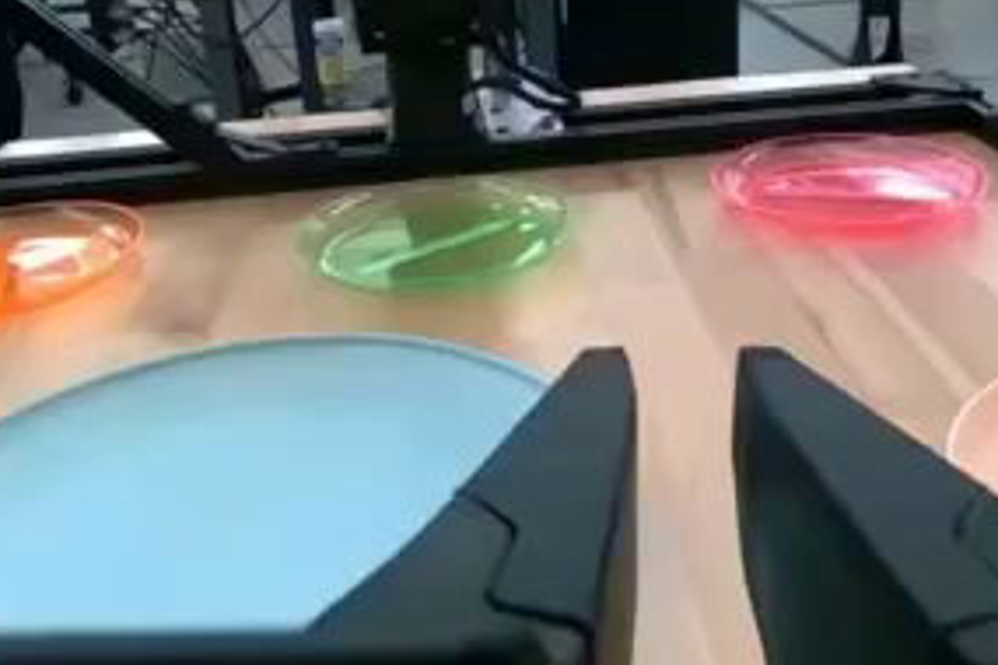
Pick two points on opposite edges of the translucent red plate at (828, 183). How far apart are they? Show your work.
Actual span ≈ 15.2 cm
Edges: (716, 185), (985, 185)
Span in pixels = 985 - 716 = 269 px
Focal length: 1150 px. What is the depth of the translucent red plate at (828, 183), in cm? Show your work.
Distance from the camera = focal length · actual span / span in pixels = 1150 · 15.2 / 269 = 65.0 cm
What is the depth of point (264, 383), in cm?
47.3
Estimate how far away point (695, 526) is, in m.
0.38
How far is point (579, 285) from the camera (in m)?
0.57
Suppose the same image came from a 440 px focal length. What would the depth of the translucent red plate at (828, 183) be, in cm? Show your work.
Distance from the camera = focal length · actual span / span in pixels = 440 · 15.2 / 269 = 24.9 cm
